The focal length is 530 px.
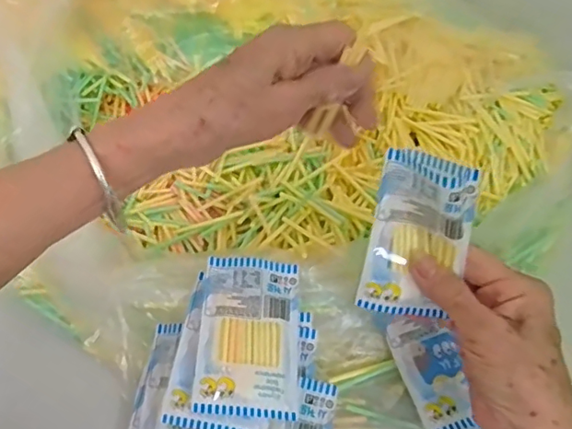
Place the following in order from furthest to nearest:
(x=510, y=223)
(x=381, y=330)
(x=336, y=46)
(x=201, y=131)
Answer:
(x=510, y=223), (x=381, y=330), (x=336, y=46), (x=201, y=131)

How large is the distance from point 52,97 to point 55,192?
225 millimetres

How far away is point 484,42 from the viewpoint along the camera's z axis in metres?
0.541

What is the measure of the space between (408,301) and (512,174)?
7.22 inches

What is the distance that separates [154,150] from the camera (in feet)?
0.885

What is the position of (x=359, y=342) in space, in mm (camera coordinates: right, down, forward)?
(51, 89, 379)

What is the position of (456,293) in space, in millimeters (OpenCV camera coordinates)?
(97, 45, 317)

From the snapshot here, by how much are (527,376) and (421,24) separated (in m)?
0.369

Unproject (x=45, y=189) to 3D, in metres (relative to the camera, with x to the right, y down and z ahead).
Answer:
(-0.123, -0.013, 0.263)

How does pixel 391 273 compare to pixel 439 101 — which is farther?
pixel 439 101

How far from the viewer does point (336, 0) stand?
0.526 m

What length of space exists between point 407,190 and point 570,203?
0.693ft

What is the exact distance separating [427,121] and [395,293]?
216 millimetres

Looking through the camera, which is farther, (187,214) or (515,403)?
(187,214)

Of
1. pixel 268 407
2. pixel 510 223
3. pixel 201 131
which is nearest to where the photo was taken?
pixel 201 131

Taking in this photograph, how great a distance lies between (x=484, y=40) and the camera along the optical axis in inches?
21.26

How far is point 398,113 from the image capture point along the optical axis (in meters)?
0.502

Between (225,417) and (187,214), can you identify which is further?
(187,214)

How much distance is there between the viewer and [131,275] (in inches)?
14.92

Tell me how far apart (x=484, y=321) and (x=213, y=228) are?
0.228m

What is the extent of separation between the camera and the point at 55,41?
463 millimetres

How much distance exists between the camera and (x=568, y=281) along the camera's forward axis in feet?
1.453

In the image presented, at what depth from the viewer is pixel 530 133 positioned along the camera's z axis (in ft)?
1.610
